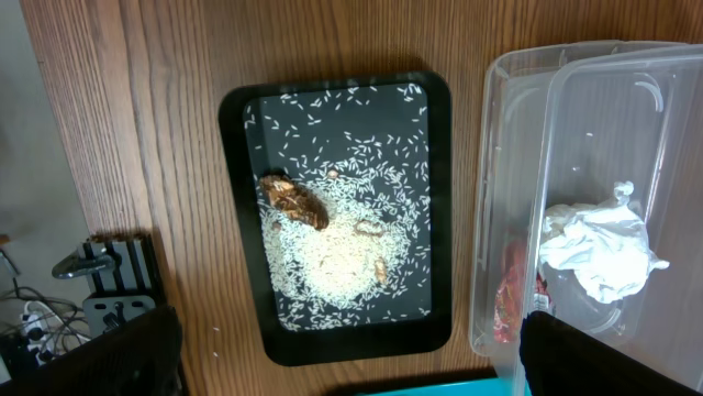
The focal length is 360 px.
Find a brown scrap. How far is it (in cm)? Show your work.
Pixel: (291, 198)
Edges: (261, 179), (327, 223)
Apparent size = √((327 - 261)² + (223 - 179)²) = 79 px
Actual size ≈ 7.5 cm
Depth = focal length × actual size / apparent size = 360 × 7.5 / 79 = 34.2 cm
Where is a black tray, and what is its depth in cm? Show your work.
Pixel: (375, 340)
Edges: (332, 81), (356, 357)
Apparent size = √((356 - 332)² + (357 - 81)²) = 277 px
Actual size ≈ 28.4 cm
Depth = focal length × actual size / apparent size = 360 × 28.4 / 277 = 36.9 cm
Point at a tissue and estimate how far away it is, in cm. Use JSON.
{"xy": [594, 235], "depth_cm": 30.9}
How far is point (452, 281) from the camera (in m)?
0.38
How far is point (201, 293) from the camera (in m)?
0.37
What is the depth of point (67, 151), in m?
0.32
